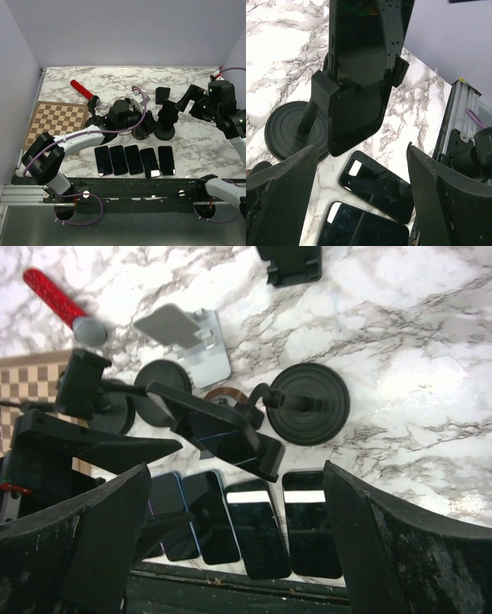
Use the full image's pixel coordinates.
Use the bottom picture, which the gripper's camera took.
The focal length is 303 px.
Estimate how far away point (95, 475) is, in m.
0.57
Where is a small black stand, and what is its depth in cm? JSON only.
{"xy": [288, 261], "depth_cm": 38.4}
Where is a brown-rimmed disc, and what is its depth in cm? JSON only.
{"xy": [222, 395], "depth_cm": 45.5}
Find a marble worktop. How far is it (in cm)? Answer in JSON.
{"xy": [400, 345], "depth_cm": 36.6}
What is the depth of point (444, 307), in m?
0.35
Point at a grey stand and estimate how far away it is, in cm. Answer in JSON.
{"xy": [184, 334], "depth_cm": 40.8}
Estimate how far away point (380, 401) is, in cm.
37.7
